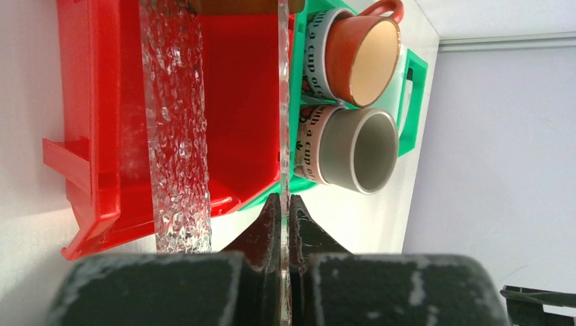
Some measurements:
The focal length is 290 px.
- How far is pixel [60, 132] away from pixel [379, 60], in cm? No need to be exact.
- My estimate is 21 centimeters.
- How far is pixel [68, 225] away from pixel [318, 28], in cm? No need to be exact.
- My estimate is 20 centimeters.
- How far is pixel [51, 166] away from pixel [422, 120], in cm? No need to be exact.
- My estimate is 84 centimeters.
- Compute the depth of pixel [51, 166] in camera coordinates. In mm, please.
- 152 millimeters from the camera.
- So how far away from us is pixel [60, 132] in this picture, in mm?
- 164 millimeters from the camera.
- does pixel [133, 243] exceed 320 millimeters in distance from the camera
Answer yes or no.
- No
